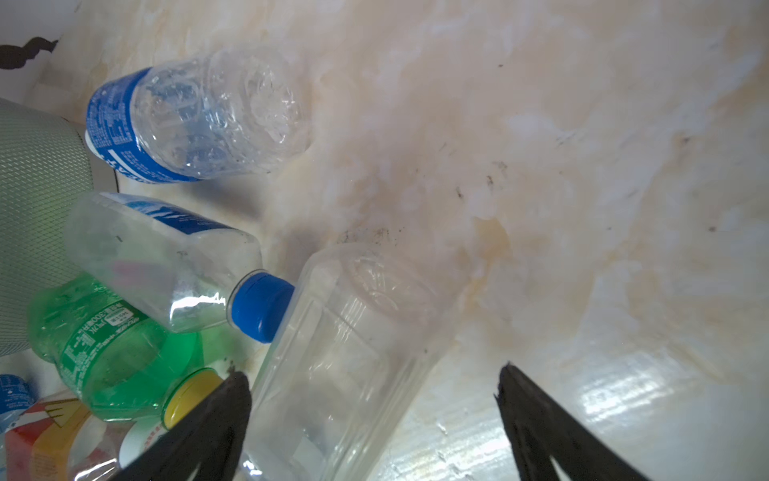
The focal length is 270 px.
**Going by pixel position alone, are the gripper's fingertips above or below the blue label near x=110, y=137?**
Below

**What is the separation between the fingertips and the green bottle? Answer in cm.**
15.4 cm

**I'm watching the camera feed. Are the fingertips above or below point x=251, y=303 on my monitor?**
Below

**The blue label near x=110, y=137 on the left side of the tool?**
Yes

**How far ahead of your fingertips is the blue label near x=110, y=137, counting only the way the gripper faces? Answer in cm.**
10.2 cm

